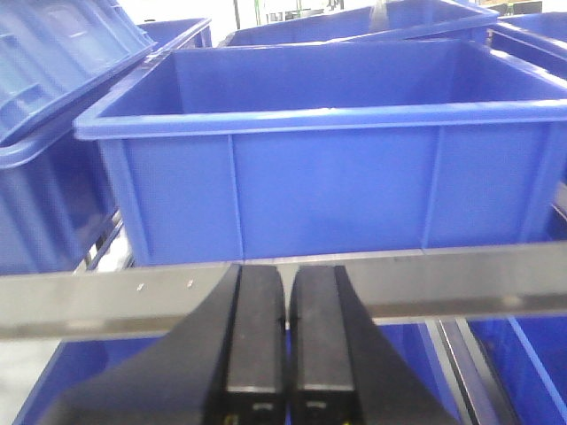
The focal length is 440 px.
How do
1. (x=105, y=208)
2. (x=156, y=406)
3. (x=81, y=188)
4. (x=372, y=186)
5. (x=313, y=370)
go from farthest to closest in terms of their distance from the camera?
(x=105, y=208) → (x=81, y=188) → (x=372, y=186) → (x=313, y=370) → (x=156, y=406)

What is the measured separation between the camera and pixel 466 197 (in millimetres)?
441

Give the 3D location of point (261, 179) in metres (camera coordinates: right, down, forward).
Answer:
(-0.011, -0.013, 0.424)

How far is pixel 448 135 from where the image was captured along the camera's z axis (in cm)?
40.4

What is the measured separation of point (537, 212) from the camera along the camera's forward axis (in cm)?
44.8

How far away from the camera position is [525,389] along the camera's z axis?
776mm

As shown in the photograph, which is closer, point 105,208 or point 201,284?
point 201,284

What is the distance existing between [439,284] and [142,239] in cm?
30.2

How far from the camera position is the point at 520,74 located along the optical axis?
50.4 centimetres

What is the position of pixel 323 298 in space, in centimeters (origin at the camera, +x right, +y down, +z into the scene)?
(1.2, 2.5, 10.5)

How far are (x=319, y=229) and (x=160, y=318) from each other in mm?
183

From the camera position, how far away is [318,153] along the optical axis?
0.411m

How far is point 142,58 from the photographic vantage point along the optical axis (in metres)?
0.667

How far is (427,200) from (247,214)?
0.181m

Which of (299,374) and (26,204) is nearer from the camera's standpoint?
(299,374)

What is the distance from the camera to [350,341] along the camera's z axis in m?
0.089

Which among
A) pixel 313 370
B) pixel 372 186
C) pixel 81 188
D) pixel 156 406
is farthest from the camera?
pixel 81 188

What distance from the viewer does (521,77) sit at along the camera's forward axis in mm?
502

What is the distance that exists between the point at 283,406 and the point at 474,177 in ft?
1.327

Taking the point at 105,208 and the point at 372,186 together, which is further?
the point at 105,208

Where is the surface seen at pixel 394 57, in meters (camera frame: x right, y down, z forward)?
(0.186, -0.209, 0.673)

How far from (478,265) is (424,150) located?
0.396 ft

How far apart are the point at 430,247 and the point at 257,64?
1.287ft
